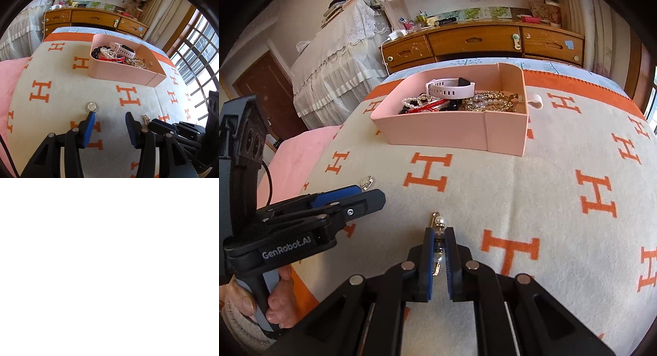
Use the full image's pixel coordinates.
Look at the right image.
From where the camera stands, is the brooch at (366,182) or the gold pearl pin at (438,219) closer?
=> gold pearl pin
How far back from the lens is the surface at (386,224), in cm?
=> 15.2
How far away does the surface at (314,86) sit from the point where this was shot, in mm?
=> 1000
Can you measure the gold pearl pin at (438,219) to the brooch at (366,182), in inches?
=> 4.1
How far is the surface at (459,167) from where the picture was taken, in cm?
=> 16.0
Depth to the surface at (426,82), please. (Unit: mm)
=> 232
